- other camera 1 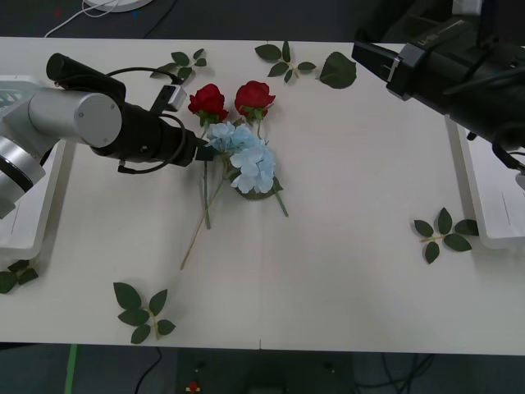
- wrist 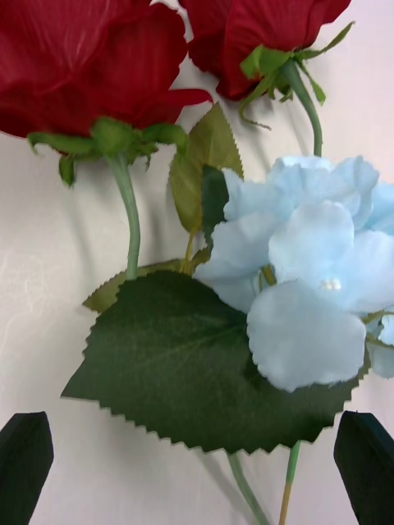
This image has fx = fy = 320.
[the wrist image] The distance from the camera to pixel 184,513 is 18.0 centimeters.
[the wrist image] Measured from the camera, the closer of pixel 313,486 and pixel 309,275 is pixel 309,275.
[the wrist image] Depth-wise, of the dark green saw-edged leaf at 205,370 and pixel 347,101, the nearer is the dark green saw-edged leaf at 205,370.
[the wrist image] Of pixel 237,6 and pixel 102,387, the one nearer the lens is pixel 102,387.
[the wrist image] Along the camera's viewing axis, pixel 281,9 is 14.2 centimeters out.
